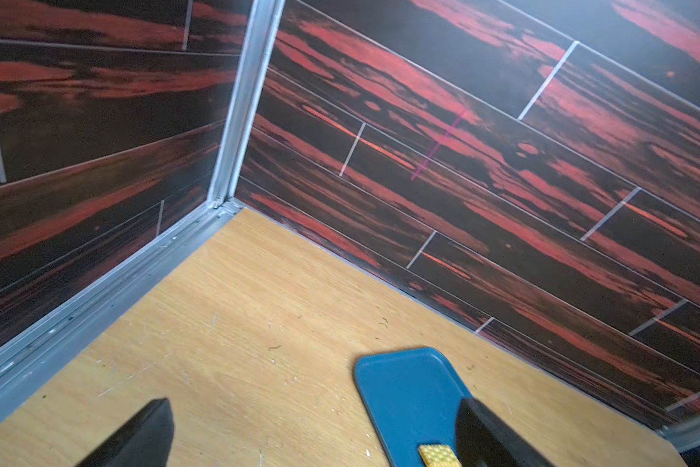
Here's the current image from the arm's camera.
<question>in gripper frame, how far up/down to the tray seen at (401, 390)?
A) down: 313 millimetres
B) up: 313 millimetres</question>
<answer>A</answer>
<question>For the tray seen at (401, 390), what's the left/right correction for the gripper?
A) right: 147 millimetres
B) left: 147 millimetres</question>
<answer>A</answer>
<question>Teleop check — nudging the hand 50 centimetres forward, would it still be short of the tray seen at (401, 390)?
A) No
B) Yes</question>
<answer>A</answer>
